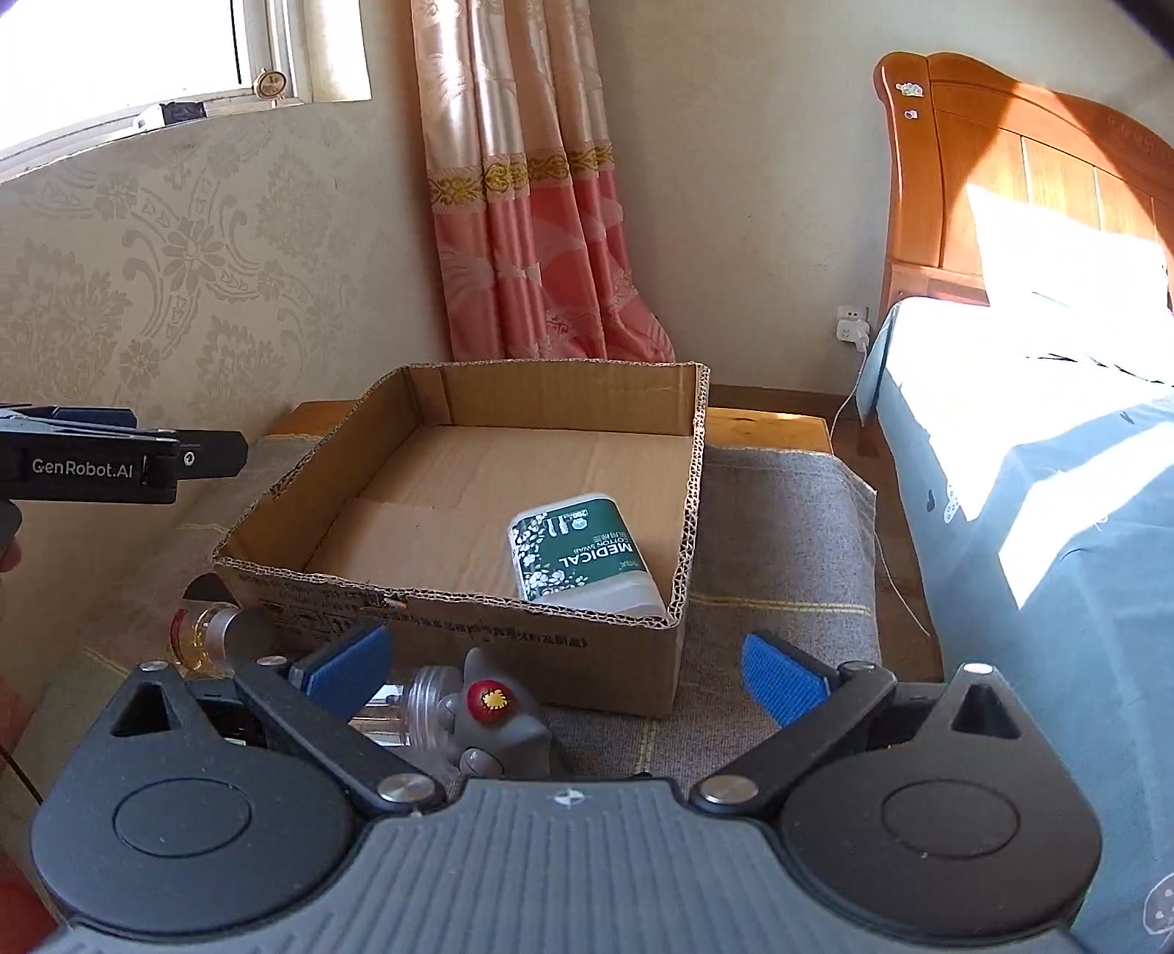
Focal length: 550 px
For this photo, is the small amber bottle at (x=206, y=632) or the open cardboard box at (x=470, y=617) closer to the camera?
the open cardboard box
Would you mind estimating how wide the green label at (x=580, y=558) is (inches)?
about 2.3in
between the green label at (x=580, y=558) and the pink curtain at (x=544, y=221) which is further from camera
the pink curtain
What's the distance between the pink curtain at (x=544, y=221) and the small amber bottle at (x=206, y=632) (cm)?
about 92.1cm
